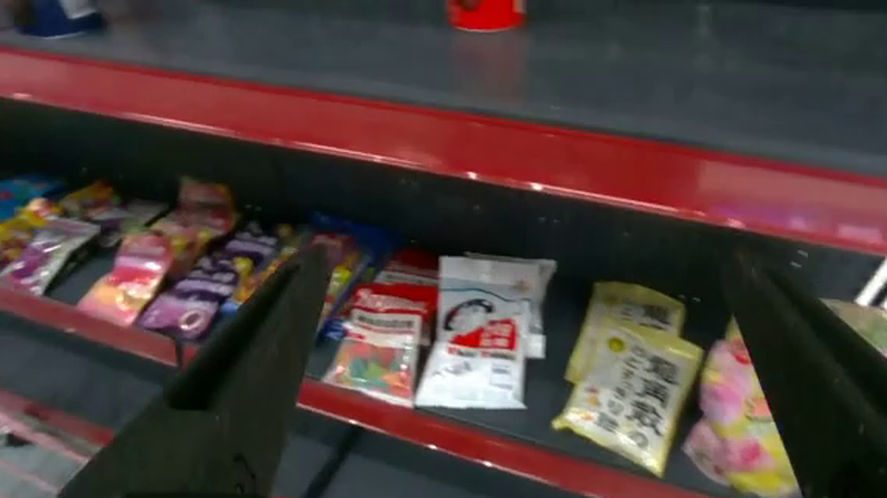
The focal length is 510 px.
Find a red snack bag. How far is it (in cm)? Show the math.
Position in the image: (372, 370)
Opposite edges: (367, 393), (392, 285)
Apparent span = √((392 - 367)² + (393 - 285)²) = 111 px
Real span ≈ 15.4 cm
Distance from the camera = focal length · real span / apparent span = 510 · 15.4 / 111 = 70.8 cm
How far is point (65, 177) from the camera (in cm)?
104.5
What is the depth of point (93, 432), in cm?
109.1
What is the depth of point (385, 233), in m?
0.823
